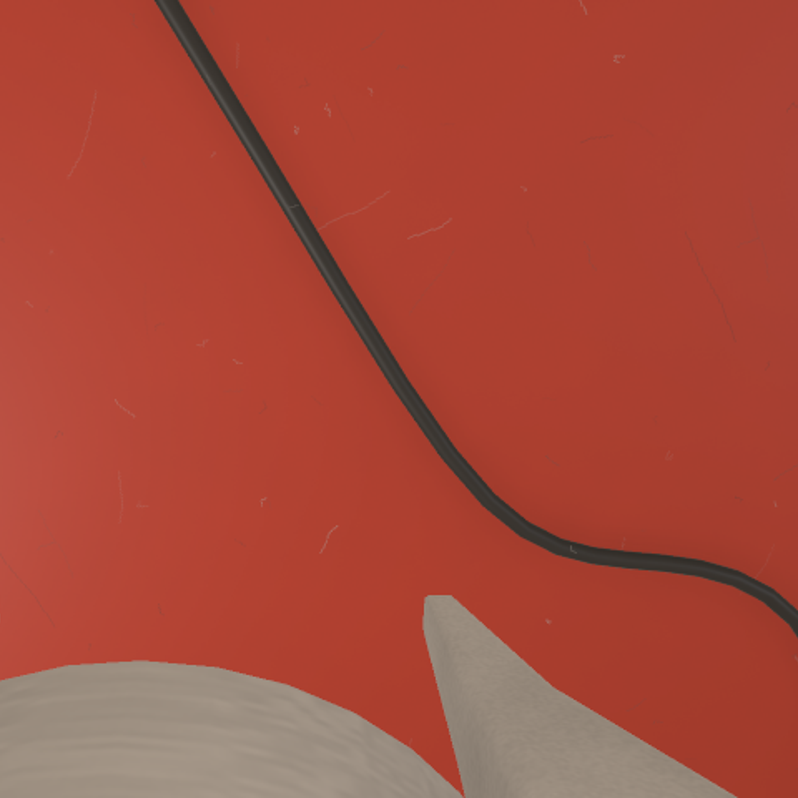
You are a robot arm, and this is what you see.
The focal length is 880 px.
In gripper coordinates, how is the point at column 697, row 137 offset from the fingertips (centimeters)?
Right: 11.7 cm, up: 7.2 cm, forward: 11.1 cm
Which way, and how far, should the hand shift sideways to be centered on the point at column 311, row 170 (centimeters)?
Right: 1.9 cm
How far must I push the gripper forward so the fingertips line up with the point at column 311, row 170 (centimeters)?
About 11.1 cm
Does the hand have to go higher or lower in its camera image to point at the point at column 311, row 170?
Up
